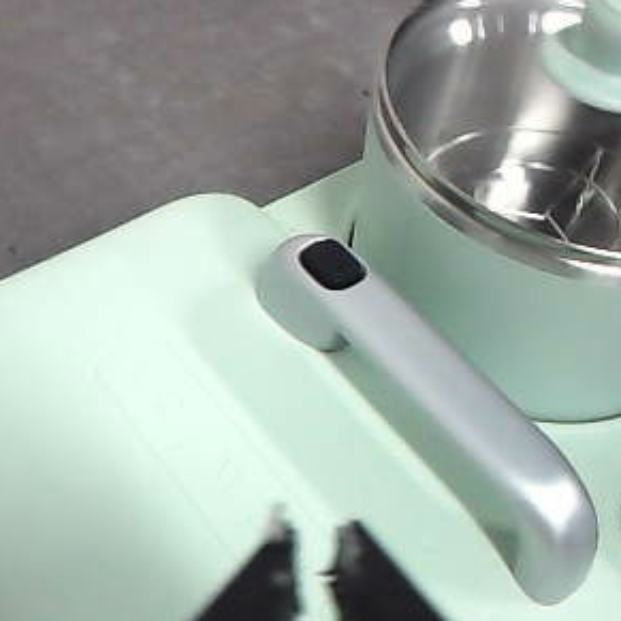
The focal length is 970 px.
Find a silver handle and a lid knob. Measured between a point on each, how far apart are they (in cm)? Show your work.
Silver handle: at (504, 470), depth ≈ 27.3 cm
Lid knob: at (613, 60), depth ≈ 31.9 cm
Offset in the image plane ≈ 13.5 cm
Depth offset = 31.9 - 27.3 = 4.6 cm
Distance = √(offset in the image plane² + depth offset²) = √(13.5² + 4.6²) = 14.3 cm
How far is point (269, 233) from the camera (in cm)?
37.3
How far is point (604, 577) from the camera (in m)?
0.291
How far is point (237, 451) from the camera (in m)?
0.312
